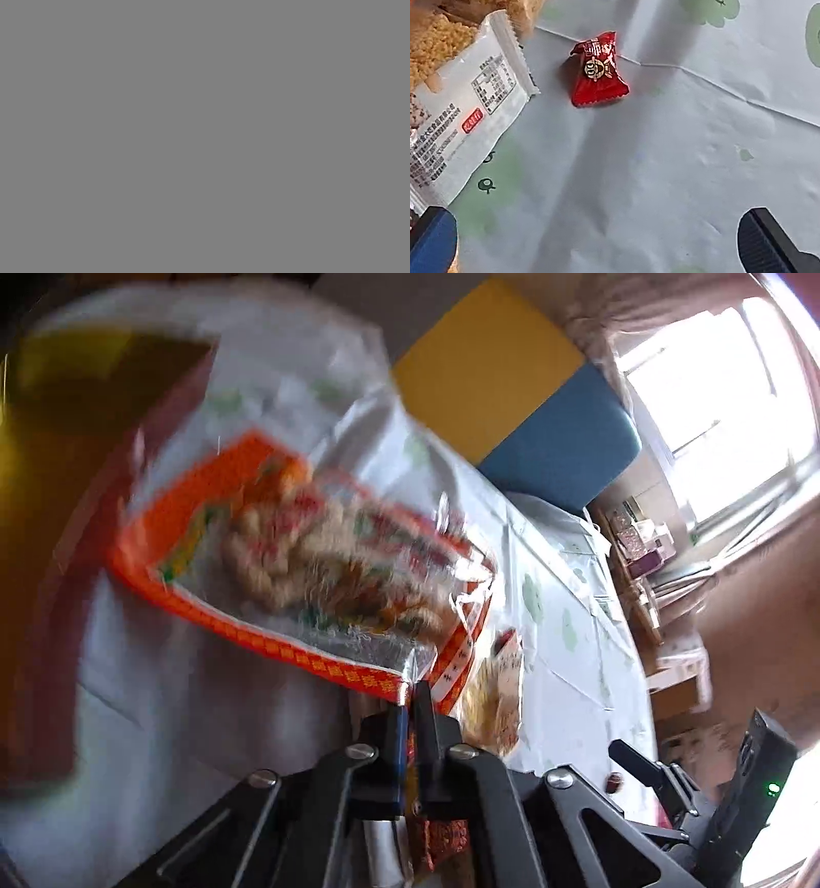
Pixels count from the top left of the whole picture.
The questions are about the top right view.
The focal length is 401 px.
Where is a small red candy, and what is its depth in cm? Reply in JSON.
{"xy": [598, 70], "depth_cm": 20.5}
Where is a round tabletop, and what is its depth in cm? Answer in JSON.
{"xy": [734, 99], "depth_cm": 21.6}
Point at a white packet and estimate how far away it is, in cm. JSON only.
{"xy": [454, 125], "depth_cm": 15.7}
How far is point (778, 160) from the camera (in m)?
0.199
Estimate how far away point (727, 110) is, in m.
0.212
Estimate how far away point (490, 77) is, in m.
0.174
